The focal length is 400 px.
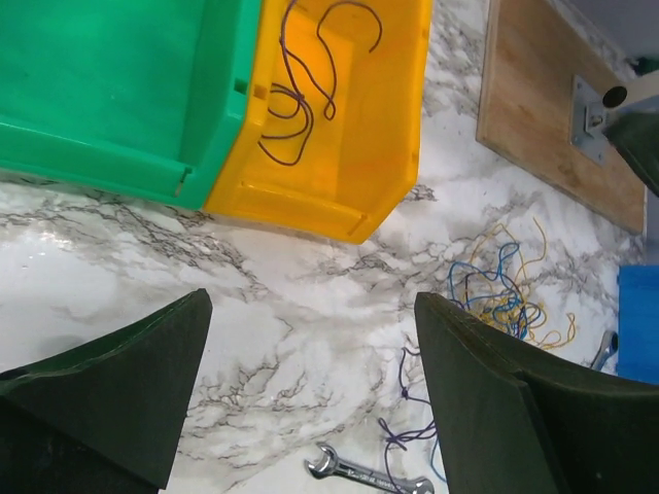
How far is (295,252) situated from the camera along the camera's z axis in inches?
11.83

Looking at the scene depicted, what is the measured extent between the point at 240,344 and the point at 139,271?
3.20 inches

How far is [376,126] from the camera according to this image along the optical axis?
0.957ft

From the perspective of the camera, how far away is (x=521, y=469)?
7.2 centimetres

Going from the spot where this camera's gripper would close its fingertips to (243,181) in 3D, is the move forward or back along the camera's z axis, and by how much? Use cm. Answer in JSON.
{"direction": "forward", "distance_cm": 8.0}

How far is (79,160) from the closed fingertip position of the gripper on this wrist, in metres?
0.14

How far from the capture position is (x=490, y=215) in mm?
442

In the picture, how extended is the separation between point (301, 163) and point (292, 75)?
65mm

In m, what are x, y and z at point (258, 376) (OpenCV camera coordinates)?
(-0.051, 0.087, 0.282)

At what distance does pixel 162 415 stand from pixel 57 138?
0.477 ft

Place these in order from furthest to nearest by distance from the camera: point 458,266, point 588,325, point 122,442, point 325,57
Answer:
point 588,325 → point 458,266 → point 325,57 → point 122,442

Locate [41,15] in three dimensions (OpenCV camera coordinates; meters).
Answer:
(-0.155, -0.126, 0.213)

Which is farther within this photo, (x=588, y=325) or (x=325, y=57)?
(x=588, y=325)

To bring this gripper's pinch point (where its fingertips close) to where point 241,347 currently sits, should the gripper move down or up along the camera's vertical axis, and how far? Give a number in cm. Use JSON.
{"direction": "down", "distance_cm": 4.6}

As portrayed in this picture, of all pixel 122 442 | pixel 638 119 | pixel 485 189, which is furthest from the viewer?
pixel 485 189

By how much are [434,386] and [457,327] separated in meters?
0.03

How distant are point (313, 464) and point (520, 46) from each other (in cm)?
48.9

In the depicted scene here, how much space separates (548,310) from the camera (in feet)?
1.66

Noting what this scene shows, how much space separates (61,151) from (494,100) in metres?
0.41

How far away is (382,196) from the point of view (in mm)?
275

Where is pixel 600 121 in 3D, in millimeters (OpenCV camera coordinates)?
(363, -176, 539)

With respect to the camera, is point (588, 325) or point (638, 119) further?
point (588, 325)

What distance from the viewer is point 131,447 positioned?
0.09 m

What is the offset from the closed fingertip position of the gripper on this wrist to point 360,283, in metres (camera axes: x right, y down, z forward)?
(0.030, 0.007, 0.186)

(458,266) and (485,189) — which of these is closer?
(458,266)

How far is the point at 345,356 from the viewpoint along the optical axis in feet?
1.06

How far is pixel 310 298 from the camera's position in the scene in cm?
30.7
